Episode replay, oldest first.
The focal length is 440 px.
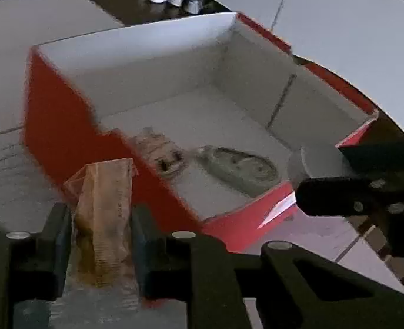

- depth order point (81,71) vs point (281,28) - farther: point (281,28)
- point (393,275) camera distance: 43 cm
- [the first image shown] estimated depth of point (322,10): 192 cm
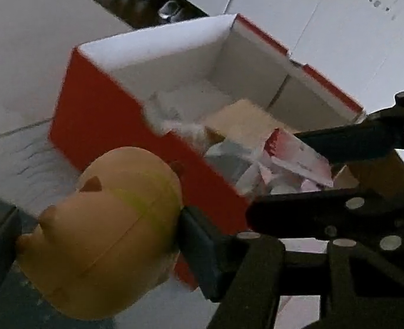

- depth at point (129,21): 228 cm
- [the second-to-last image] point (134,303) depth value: 32 cm
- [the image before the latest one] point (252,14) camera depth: 220 cm
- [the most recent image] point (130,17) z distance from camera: 233 cm
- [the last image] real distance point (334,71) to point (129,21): 112 cm
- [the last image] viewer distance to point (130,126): 34 cm
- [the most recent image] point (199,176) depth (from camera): 32 cm
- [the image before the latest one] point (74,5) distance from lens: 64 cm
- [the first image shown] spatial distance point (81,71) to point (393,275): 38 cm
